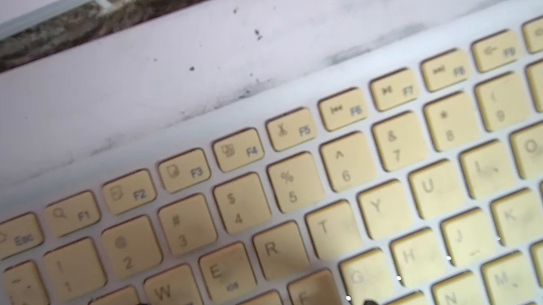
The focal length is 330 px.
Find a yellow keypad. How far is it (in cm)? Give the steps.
Location: (455, 177)
Edge pixels: (428, 166), (445, 212)
Size in pixels = sqrt((445 - 428)**2 + (212 - 166)**2) = 49 px
True size ~ 1.4 cm
Depth = focal length * true size / size in pixels = 330 * 1.4 / 49 = 9.4 cm
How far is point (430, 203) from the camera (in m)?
0.099
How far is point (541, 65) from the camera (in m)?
0.101
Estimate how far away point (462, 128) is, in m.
0.100
